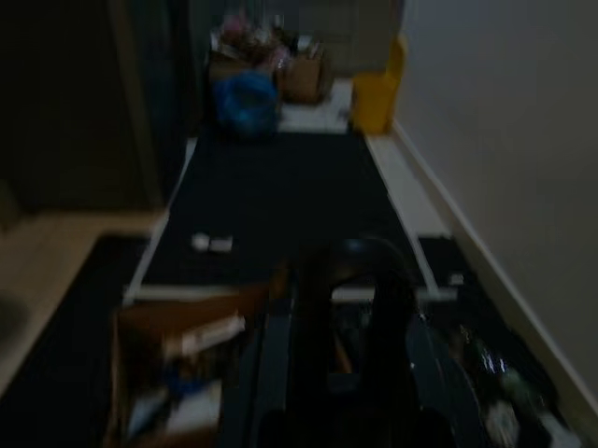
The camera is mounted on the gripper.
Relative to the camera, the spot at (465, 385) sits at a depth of 2.9 in.
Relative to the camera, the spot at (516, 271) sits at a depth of 41.5 in.
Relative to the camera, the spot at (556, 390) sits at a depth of 34.4 in.
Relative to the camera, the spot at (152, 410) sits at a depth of 31.2 in.
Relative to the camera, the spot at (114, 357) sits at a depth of 29.7 in.
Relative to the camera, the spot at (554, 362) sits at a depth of 34.9 in.
